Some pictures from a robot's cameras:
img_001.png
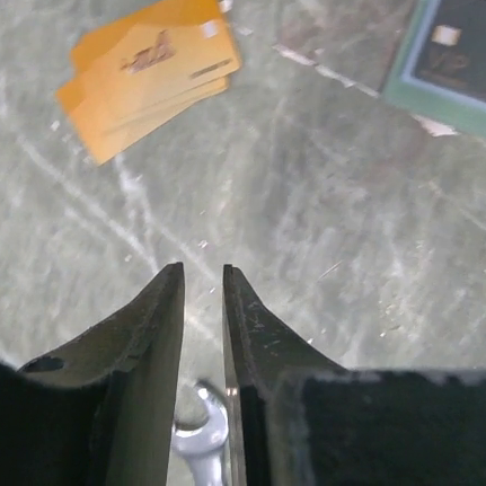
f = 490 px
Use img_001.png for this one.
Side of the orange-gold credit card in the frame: left.
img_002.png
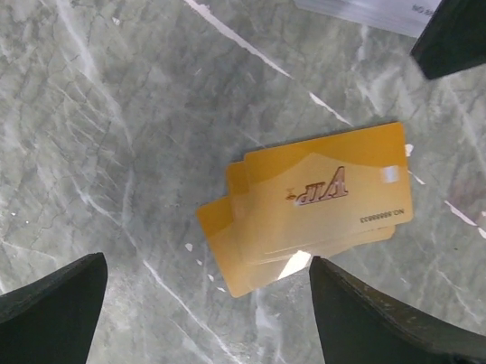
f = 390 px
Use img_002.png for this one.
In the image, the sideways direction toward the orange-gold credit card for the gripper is right.
